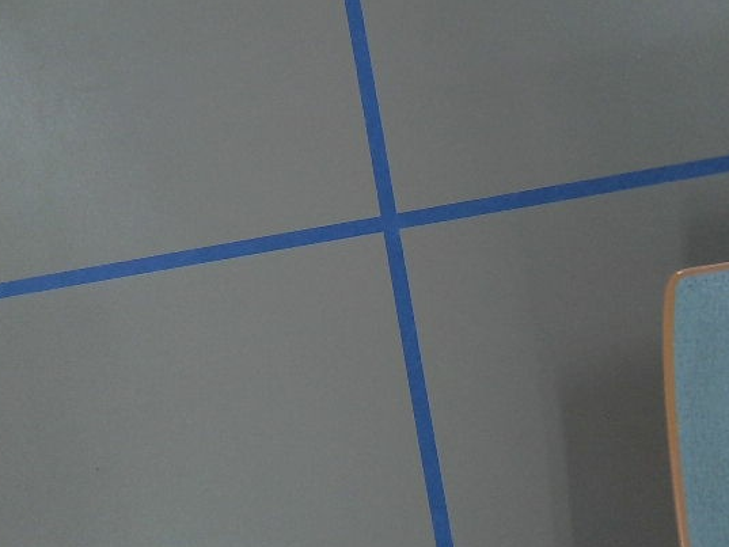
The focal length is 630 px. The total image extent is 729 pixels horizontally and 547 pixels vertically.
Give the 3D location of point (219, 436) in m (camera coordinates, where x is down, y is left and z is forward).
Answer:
(0.103, 0.092, 0.394)

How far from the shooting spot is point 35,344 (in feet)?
1.334

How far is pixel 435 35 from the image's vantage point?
0.406 m

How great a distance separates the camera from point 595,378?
382mm

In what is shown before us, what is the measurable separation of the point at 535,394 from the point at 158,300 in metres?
0.244

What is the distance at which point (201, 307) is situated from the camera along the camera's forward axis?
40.1 centimetres

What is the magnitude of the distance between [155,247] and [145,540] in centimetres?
18.6

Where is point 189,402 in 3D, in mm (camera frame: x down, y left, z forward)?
(82, 111, 397)

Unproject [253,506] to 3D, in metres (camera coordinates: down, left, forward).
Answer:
(0.146, 0.069, 0.389)

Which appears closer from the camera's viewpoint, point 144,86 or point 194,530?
point 194,530

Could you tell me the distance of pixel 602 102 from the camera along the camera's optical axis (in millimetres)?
396

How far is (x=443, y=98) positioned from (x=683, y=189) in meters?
0.157

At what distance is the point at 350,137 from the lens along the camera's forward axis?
0.404 metres

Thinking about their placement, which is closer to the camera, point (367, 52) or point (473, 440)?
point (473, 440)

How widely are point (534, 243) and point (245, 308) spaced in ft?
0.608

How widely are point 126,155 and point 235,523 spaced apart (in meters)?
0.247

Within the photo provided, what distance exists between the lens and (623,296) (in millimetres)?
385

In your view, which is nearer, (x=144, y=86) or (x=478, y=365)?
(x=478, y=365)

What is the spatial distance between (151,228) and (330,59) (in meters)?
0.160

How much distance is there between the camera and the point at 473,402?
38.6 cm

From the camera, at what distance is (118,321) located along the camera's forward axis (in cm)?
40.4
